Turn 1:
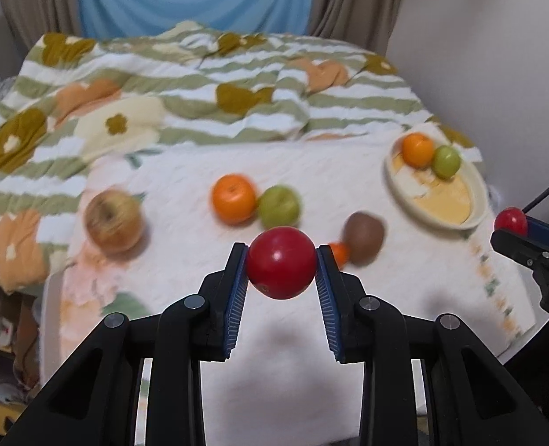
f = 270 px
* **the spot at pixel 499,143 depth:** 68 centimeters
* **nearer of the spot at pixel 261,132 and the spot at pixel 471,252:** the spot at pixel 471,252
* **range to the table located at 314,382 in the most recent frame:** 24 centimeters
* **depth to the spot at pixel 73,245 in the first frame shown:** 28 centimeters
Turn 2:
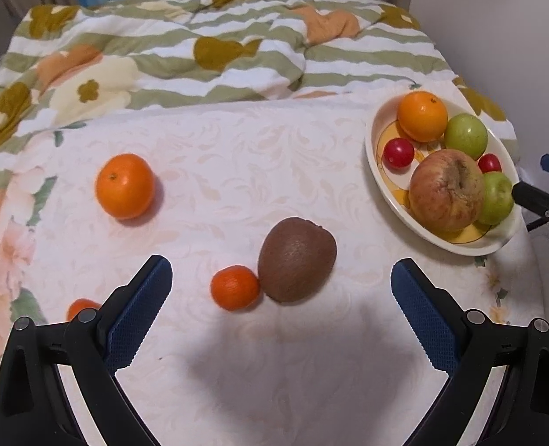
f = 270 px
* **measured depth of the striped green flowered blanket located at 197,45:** 54 centimeters
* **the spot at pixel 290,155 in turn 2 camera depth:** 26 centimeters
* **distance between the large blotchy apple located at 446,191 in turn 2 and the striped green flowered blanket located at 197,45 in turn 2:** 64 centimeters
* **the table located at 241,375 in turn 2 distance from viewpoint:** 18 centimeters
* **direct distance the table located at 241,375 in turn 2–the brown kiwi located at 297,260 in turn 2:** 10 centimeters
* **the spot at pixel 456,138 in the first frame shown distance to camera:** 61 centimeters
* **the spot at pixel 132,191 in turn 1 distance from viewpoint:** 33 centimeters
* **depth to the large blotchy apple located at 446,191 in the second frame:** 17 centimeters
